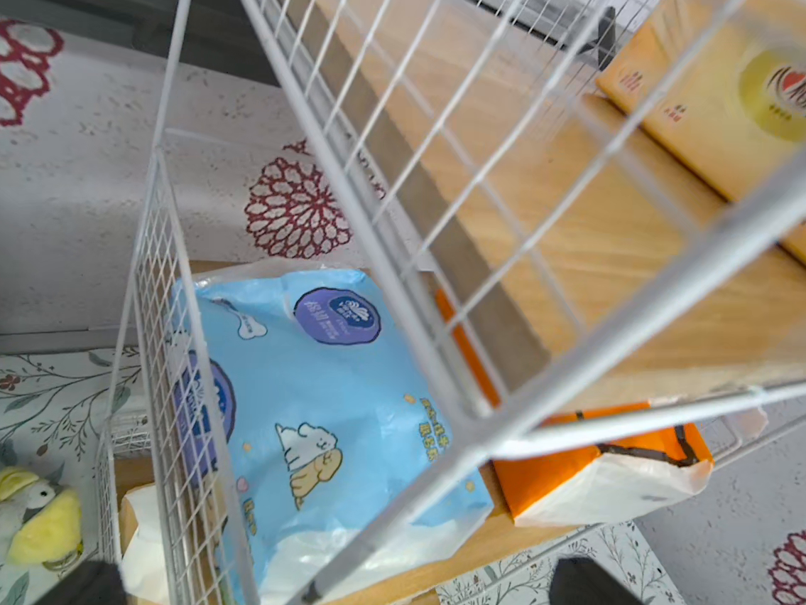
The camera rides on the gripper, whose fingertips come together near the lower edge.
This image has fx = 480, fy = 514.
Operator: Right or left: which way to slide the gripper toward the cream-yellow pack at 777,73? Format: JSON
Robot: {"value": "right"}
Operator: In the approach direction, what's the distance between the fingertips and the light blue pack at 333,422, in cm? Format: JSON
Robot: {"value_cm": 8.8}
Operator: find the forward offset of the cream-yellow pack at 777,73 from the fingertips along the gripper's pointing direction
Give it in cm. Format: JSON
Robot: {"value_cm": 12.5}
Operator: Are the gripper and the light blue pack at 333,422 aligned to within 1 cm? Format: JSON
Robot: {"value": false}
